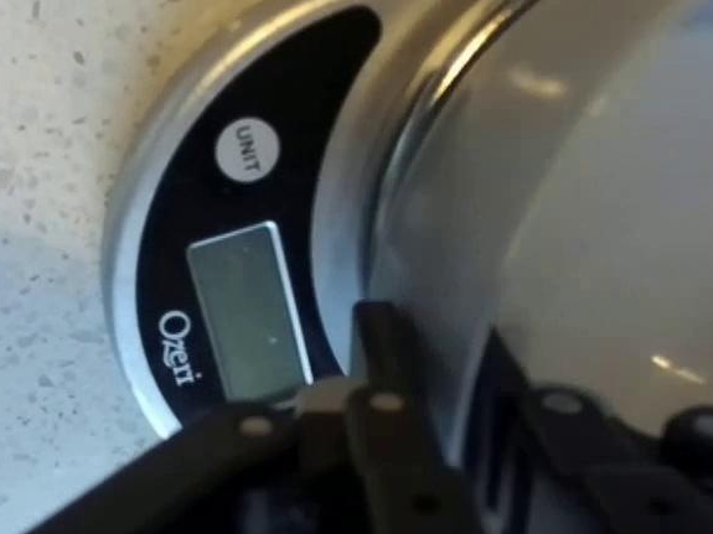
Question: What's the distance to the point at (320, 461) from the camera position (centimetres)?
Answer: 12.3 cm, roughly.

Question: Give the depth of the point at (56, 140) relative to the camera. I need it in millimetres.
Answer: Somewhere near 216 mm.

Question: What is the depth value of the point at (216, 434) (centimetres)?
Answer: Roughly 11.7 cm.

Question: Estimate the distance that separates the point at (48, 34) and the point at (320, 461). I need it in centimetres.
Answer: That's roughly 13.5 cm.

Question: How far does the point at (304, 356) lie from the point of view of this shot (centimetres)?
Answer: Estimated at 24.5 cm.

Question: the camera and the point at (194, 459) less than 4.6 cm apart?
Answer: no

